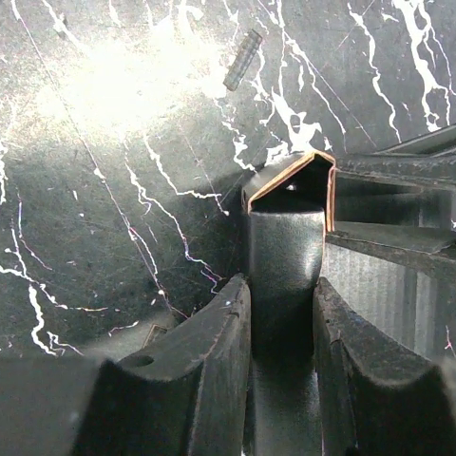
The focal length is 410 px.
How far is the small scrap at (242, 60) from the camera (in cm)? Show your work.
True span: about 3.1 cm
Edge pixels: (228, 89), (256, 32)
Span in the image = sqrt((256 - 228)^2 + (89 - 32)^2) = 64 px
Depth = focal length * true span / span in the image = 410 * 3.1 / 64 = 19.9 cm
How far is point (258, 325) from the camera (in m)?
0.134
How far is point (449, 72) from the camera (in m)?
0.260
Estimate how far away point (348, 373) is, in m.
0.066
